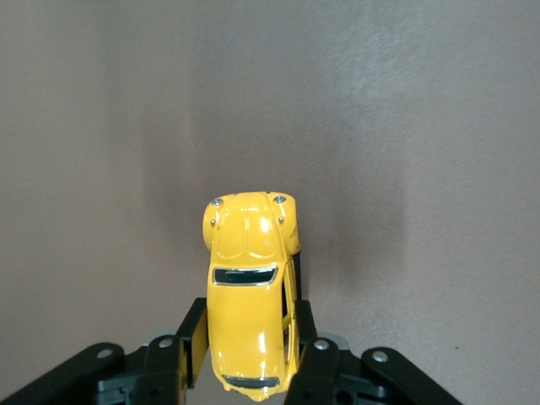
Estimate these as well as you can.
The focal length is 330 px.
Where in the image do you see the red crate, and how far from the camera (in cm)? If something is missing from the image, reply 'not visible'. not visible
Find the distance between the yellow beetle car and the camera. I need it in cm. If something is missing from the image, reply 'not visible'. 14.8 cm
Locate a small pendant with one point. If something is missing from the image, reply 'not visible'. not visible
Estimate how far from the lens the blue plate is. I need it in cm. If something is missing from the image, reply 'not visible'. not visible
